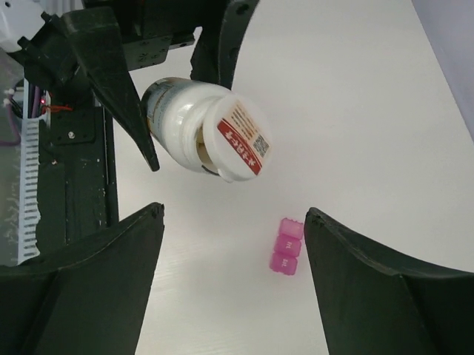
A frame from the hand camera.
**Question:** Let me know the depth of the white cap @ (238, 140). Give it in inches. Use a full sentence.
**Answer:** In camera coordinates, the white cap @ (238, 140) has a depth of 5.2 in.

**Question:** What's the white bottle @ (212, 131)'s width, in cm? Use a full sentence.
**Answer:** The width across the white bottle @ (212, 131) works out to 4.8 cm.

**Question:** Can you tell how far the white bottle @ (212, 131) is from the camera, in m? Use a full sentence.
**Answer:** Measured from the camera, the white bottle @ (212, 131) is 0.123 m away.

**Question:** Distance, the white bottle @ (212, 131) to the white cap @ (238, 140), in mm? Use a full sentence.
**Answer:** In the real scene, the white bottle @ (212, 131) and the white cap @ (238, 140) are separated by 14 mm, point to point.

